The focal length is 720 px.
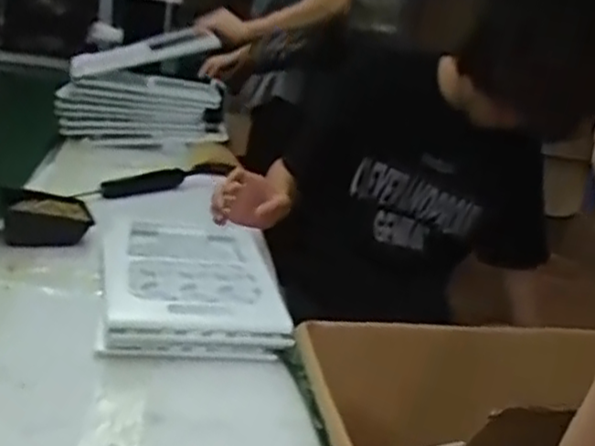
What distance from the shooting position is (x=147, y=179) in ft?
5.131

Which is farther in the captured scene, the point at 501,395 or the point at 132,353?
the point at 501,395

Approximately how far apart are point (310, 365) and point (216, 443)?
252mm

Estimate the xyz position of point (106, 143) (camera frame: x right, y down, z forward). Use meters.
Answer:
(-0.555, -0.232, 2.088)

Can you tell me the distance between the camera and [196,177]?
169.1cm

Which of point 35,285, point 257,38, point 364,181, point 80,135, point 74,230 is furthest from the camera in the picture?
point 257,38

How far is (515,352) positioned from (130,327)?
0.635 metres

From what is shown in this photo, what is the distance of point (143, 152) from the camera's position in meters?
2.117

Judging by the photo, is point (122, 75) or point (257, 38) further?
point (257, 38)

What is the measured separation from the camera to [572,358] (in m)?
1.164

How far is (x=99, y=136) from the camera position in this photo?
206.8cm

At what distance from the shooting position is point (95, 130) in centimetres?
204.0

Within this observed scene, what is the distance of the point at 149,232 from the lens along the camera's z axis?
1122 mm

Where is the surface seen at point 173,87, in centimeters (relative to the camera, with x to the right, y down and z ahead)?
(-38.3, -41.8, 221.3)

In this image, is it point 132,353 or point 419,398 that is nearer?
point 132,353

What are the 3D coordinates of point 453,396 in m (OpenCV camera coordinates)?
(0.249, 0.276, 1.144)

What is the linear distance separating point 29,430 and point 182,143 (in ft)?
5.108

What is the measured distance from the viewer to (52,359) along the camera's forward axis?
2.495 feet

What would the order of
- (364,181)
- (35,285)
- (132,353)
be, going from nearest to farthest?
(132,353) → (35,285) → (364,181)

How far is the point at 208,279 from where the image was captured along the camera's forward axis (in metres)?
0.911

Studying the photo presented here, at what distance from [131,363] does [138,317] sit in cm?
5.0

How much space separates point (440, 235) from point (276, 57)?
1.160 m

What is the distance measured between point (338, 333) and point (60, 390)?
45.7 cm
